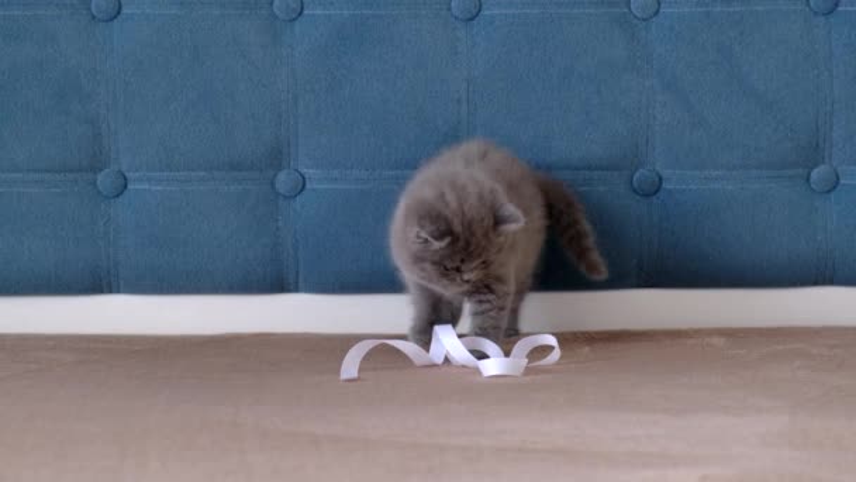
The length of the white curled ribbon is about 0.169 metres.
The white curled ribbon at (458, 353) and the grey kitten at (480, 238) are 0.104 metres apart.
